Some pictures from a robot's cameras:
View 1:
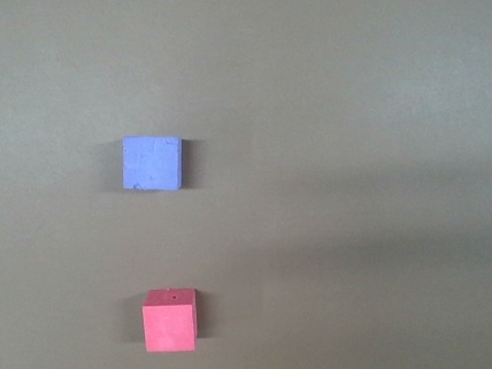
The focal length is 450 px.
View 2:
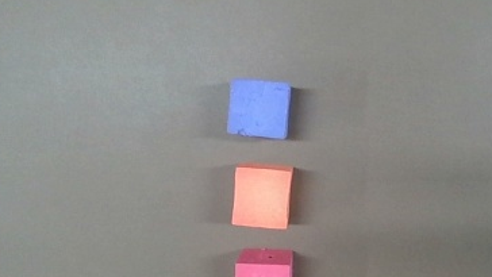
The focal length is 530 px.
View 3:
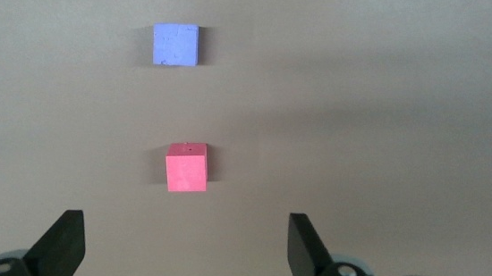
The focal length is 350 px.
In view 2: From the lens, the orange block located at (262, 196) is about 56.4 centimeters away.
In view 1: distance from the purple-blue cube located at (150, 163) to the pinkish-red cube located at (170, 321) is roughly 18.7 centimeters
